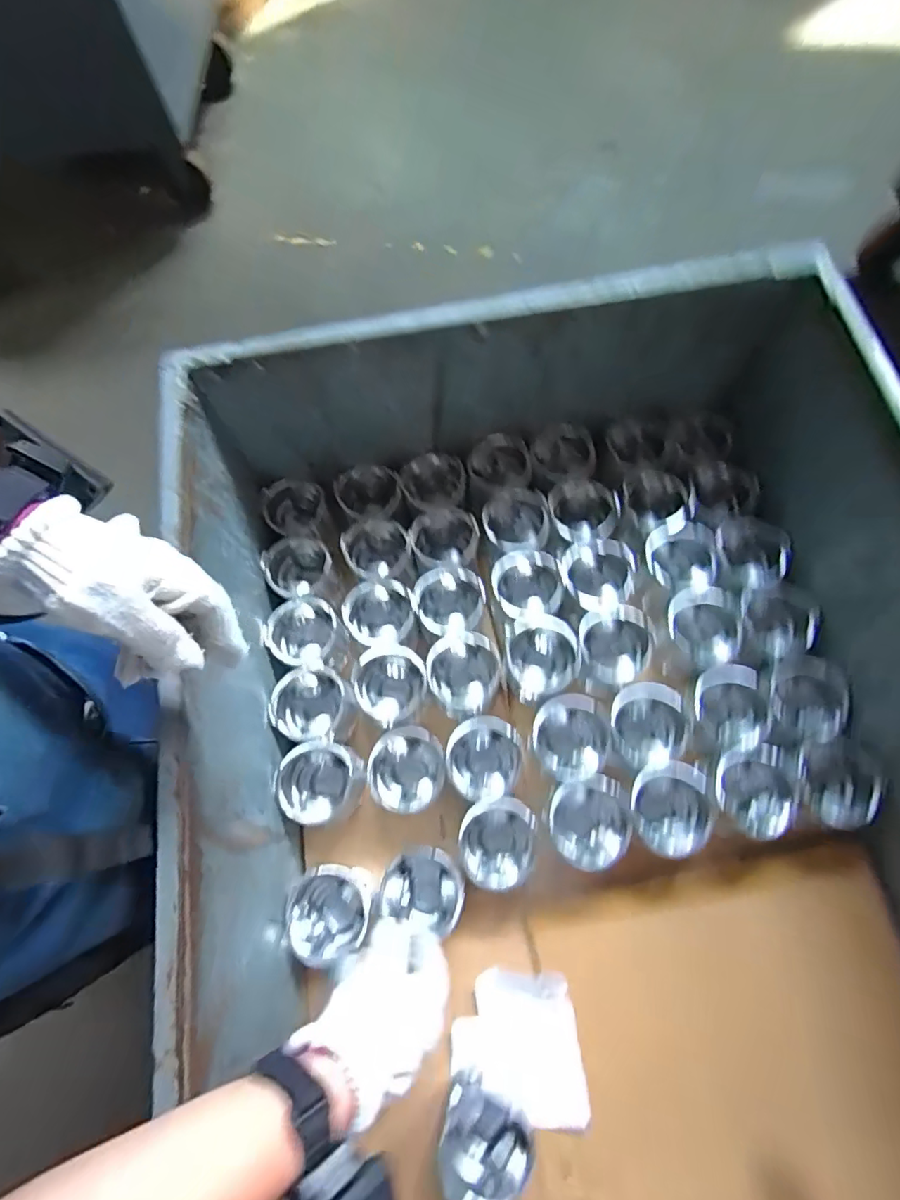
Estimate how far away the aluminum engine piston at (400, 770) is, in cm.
66.5
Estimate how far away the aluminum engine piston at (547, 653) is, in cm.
69.3
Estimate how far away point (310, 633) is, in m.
0.679
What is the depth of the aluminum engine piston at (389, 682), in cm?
69.4
